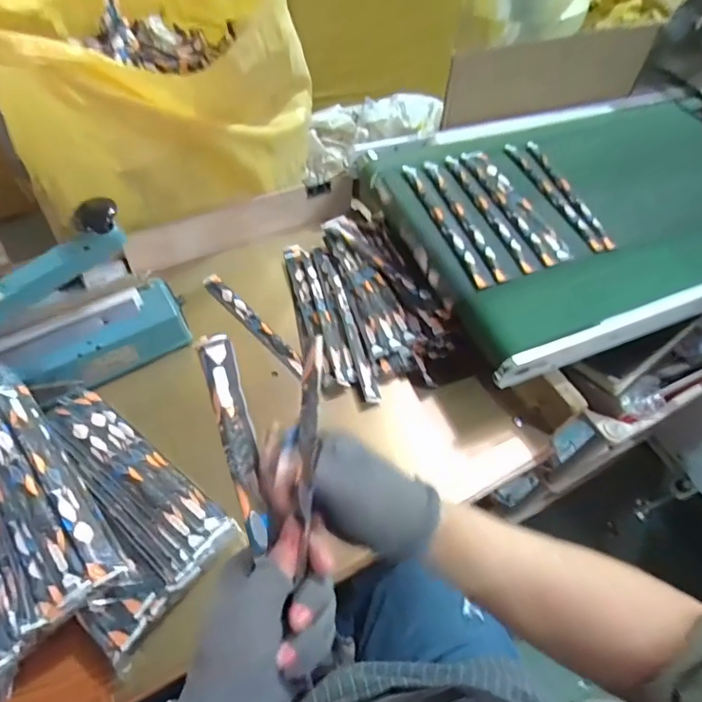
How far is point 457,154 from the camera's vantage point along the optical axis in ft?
2.438

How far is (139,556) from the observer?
0.464 metres

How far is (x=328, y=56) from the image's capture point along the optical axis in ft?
3.659

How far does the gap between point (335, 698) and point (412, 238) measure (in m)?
0.509

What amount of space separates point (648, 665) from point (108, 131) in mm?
688

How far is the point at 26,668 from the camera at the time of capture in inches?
17.10

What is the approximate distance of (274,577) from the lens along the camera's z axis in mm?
282

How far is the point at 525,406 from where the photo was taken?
626 millimetres

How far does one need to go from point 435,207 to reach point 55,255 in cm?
45.3

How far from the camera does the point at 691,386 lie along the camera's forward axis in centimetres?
74.2

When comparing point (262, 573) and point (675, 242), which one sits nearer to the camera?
point (262, 573)

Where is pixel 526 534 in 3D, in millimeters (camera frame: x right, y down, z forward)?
(118, 123, 329)

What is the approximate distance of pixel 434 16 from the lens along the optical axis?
1.082 m

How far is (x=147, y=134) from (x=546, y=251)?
50.8 cm

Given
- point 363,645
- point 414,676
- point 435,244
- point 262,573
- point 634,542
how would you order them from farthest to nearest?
point 634,542
point 435,244
point 363,645
point 414,676
point 262,573

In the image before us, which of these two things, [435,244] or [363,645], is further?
[435,244]

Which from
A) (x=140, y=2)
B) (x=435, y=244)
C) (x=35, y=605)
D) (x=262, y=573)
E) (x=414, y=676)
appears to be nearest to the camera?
(x=262, y=573)

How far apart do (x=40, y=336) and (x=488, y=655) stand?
58.4 cm

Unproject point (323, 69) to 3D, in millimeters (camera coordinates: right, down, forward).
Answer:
(-64, -651, 1132)

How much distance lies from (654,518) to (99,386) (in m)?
1.146

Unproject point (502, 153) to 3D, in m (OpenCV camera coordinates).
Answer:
(0.235, -0.306, 0.759)

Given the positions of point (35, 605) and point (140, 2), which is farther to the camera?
point (140, 2)

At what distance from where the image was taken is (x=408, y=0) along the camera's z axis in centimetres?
105.2
